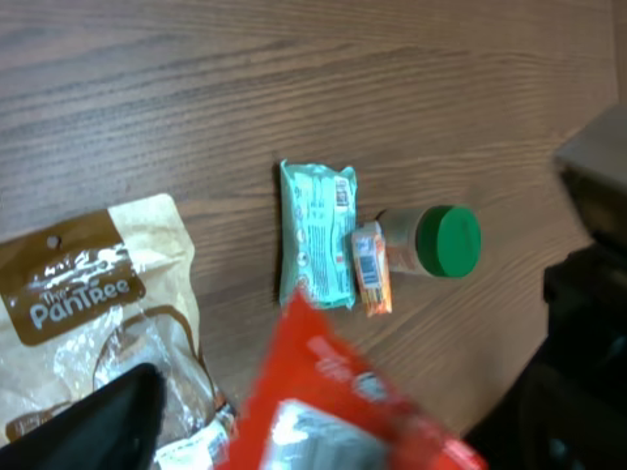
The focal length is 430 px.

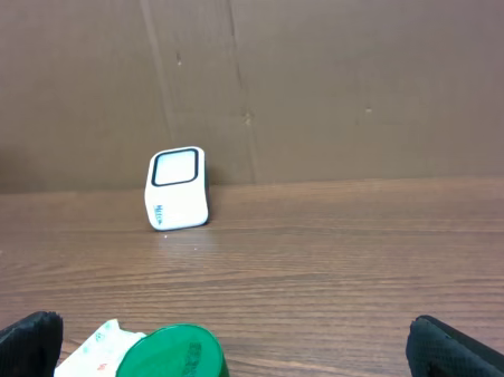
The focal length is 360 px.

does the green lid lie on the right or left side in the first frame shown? Right
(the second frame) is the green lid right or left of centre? Left
